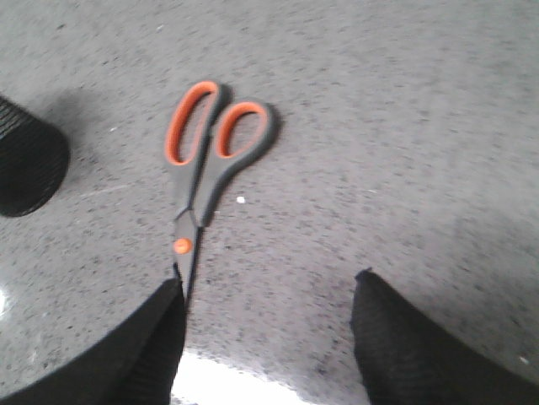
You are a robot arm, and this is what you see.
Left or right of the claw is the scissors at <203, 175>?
left
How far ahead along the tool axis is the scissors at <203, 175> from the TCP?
about 0.162 meters
